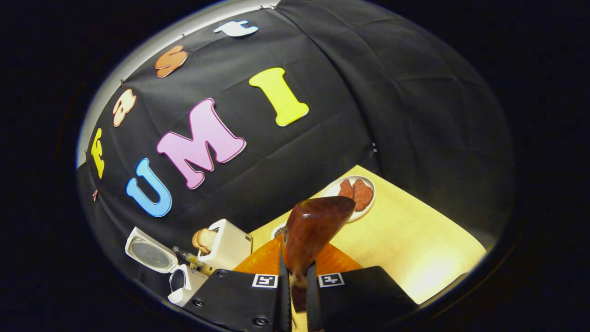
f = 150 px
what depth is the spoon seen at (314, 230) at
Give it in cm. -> 6.4 cm
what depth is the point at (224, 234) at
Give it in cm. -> 42.5 cm
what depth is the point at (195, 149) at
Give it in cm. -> 53.4 cm
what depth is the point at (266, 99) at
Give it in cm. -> 57.0 cm
